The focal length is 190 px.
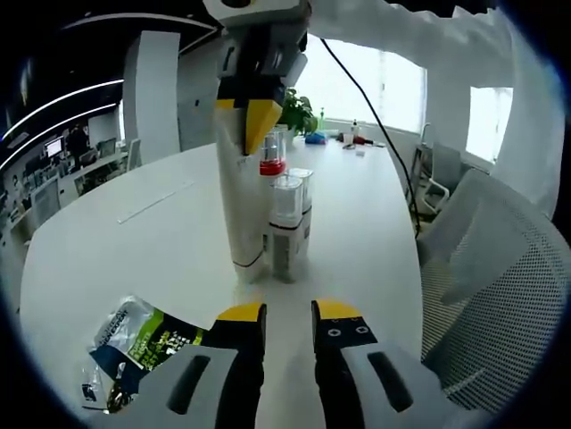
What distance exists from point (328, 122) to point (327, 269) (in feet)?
7.735

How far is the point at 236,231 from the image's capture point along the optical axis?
6.92 inches

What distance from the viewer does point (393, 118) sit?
1881 mm

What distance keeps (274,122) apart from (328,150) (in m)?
0.891

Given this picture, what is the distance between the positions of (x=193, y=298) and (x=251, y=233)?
0.108 metres

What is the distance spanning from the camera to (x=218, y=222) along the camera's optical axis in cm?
33.1

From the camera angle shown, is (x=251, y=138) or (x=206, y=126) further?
(x=206, y=126)

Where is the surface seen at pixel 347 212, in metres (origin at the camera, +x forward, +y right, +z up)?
(0.372, 0.117, 0.006)

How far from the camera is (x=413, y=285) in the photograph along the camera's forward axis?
0.203 m

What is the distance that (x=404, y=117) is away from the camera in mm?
1820

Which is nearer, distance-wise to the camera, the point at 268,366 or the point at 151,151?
the point at 268,366

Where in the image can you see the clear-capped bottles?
[287,223]

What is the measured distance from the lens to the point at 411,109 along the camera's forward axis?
5.684 feet

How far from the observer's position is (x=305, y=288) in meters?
0.211

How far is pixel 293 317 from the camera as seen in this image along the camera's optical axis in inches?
6.94

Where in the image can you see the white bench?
(107,241)

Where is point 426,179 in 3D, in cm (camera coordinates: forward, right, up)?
(161.4, 146.9, 38.4)

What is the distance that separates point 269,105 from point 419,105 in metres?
2.605

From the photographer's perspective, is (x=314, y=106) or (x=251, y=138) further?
(x=314, y=106)
